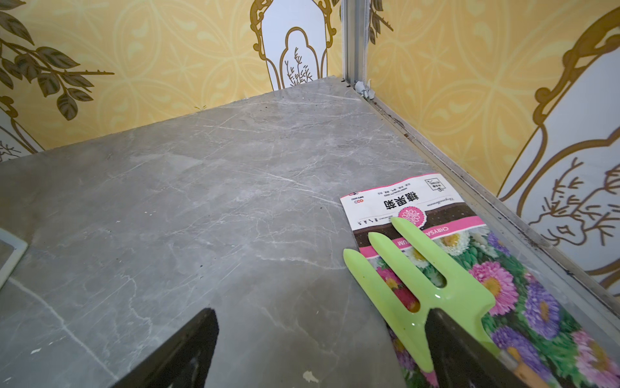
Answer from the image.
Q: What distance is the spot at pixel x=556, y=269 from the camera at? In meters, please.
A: 0.167 m.
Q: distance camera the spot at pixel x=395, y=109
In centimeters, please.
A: 39.5 cm.
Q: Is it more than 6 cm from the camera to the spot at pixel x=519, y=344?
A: Yes.
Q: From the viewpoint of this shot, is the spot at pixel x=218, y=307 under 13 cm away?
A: No.
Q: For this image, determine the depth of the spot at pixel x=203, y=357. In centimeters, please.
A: 8.6 cm.
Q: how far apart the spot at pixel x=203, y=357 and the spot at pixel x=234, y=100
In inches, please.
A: 17.8 in.
